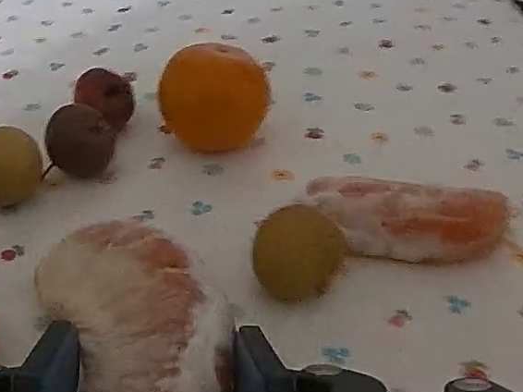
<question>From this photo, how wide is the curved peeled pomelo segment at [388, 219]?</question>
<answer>2.3 cm.</answer>
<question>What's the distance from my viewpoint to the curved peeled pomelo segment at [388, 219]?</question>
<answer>19.7 cm.</answer>
